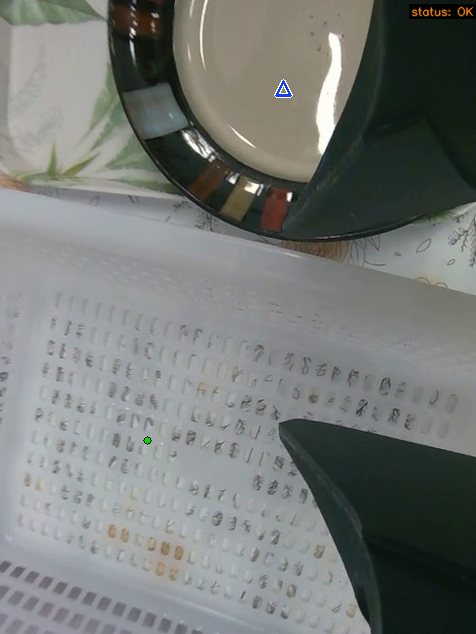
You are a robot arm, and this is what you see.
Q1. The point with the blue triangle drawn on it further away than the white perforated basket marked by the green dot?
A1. nope

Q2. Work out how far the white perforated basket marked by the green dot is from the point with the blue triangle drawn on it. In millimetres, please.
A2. 229

